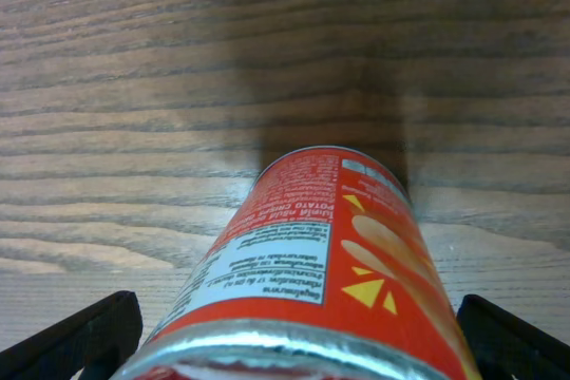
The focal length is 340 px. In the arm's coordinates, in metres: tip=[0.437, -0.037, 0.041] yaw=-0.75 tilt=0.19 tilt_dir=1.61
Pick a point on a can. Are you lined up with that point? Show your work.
Can: at (311, 301)
Going straight down, the gripper lands at: (309, 233)
Offset right in the image ≈ 0.008 m
Offset up in the image ≈ 0.025 m, ignoring height (the point only appears below the landing spot because of the viewpoint)
Image right, in the arm's axes = (cos(yaw), sin(yaw)) = (cos(-0.75), sin(-0.75)) = (0.732, -0.682)
Image up, in the arm's axes = (-sin(yaw), cos(yaw)) = (0.682, 0.732)
Move = offset right × image right + offset up × image up = 0.008 × (0.732, -0.682) + 0.025 × (0.682, 0.732) = (0.023, 0.013) m
Target = tip + move = (0.437, -0.037) + (0.023, 0.013) = (0.460, -0.024) m
Distance to move = √(0.023² + 0.013²) = 0.026 m
Lined up (within 0.02 m)? 0.026 ≥ 0.02, so no
